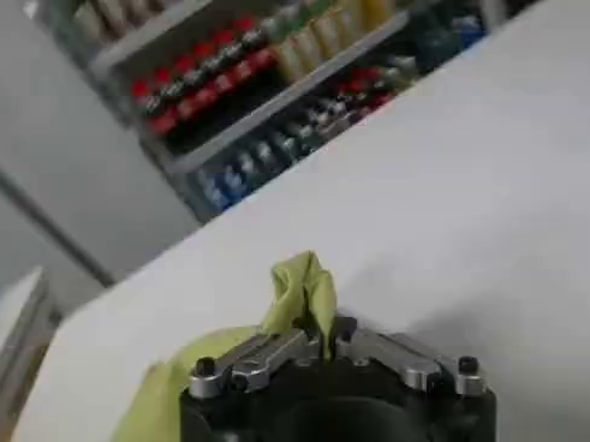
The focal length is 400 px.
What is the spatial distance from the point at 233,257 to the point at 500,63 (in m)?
0.441

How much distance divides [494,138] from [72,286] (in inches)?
78.34

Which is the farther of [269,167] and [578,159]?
[269,167]

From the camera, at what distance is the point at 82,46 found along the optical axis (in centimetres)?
106.7

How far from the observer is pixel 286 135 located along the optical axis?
1.430 metres

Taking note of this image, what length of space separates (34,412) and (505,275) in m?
0.515

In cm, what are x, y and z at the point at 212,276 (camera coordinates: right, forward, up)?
(-10.1, 48.4, -6.8)

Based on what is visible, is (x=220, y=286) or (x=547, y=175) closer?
(x=547, y=175)

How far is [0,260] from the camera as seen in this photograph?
1.748m

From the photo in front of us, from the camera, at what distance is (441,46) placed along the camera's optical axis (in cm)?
126.0

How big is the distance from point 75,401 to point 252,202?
0.324 meters

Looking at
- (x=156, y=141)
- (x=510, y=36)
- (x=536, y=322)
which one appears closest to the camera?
(x=536, y=322)

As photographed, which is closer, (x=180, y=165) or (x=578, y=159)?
(x=578, y=159)

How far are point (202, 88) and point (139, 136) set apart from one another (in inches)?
9.64

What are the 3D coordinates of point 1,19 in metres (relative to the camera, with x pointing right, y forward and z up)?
(-1.036, 1.416, 0.711)

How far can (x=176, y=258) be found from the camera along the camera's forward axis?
1.884 ft

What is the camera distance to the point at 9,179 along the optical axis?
1.637 m

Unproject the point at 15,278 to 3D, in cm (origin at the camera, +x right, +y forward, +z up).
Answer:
(-126.8, 179.6, -25.9)

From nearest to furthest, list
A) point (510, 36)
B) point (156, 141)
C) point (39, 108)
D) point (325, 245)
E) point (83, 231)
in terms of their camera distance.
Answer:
1. point (325, 245)
2. point (510, 36)
3. point (156, 141)
4. point (39, 108)
5. point (83, 231)

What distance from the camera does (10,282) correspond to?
5.908ft

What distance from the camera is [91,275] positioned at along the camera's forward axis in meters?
1.896

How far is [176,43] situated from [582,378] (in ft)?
4.875

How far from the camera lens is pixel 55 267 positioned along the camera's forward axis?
1.830 metres
